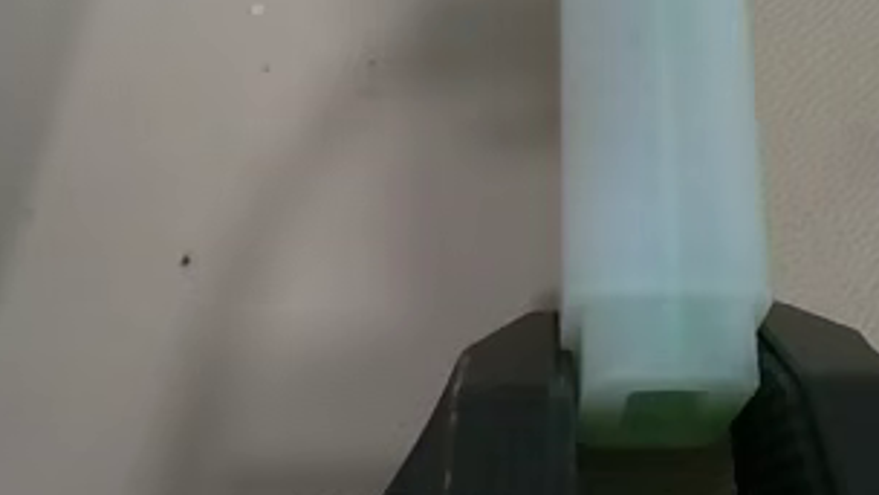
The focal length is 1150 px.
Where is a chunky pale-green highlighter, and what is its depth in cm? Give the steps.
Pixel: (657, 30)
Edge pixels: (563, 6), (748, 5)
Apparent span = sqrt((748 - 563)^2 + (6 - 5)^2) = 185 px
Physical span: about 1.5 cm
Depth = focal length * physical span / apparent span = 1150 * 1.5 / 185 = 9.3 cm
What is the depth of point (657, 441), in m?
0.087
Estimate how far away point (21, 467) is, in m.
0.101
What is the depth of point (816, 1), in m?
0.116
